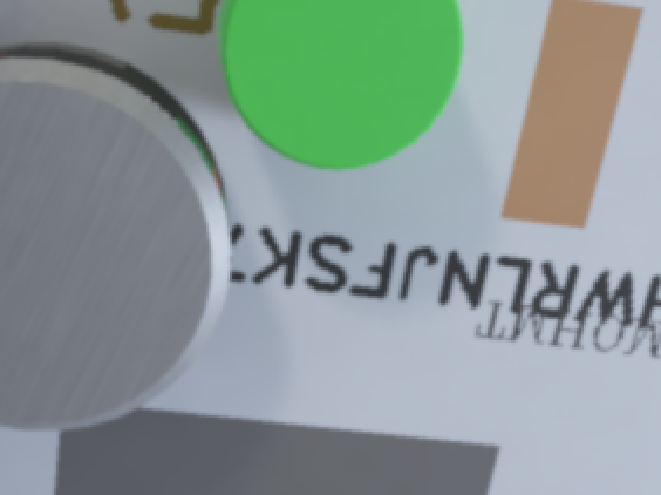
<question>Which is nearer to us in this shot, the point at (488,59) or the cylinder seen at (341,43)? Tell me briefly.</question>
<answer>I'd say the cylinder seen at (341,43).</answer>
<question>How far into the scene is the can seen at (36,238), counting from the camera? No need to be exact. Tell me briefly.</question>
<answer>Estimated at 21cm.</answer>
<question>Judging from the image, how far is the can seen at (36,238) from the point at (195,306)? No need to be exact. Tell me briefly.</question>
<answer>4cm</answer>
